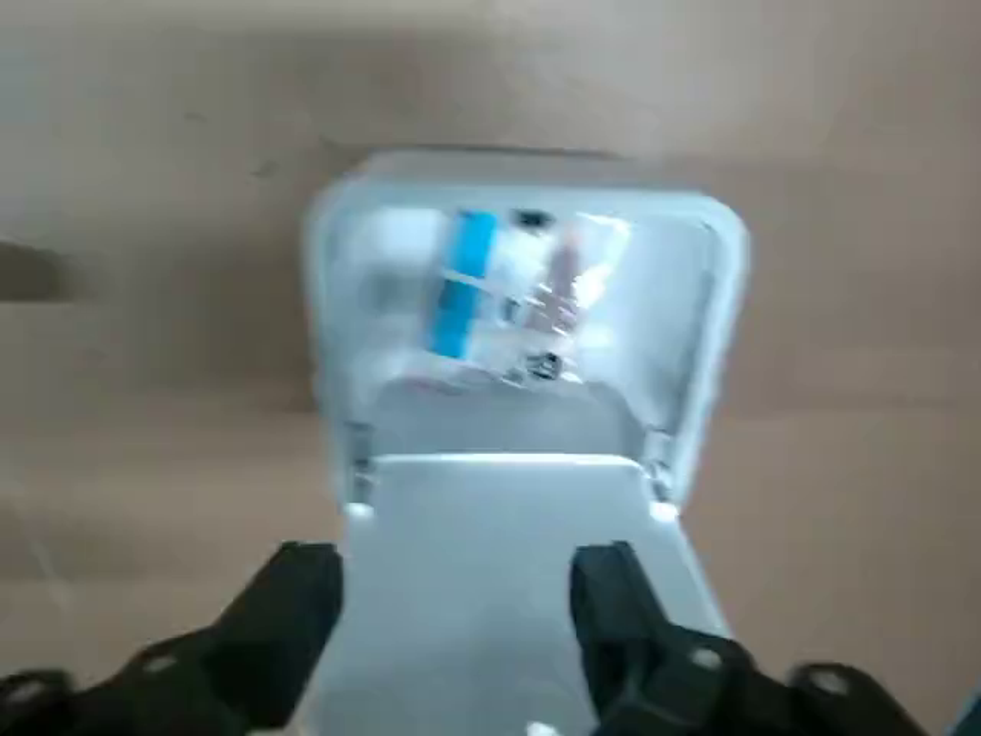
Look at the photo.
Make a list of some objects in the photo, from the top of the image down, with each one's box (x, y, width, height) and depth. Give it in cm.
- white plastic box: [302, 150, 446, 586]; 24.0 cm
- clear plastic bag: [423, 210, 207, 178]; 32.1 cm
- blue strip: [446, 212, 51, 66]; 30.6 cm
- blue strip: [429, 281, 51, 78]; 32.2 cm

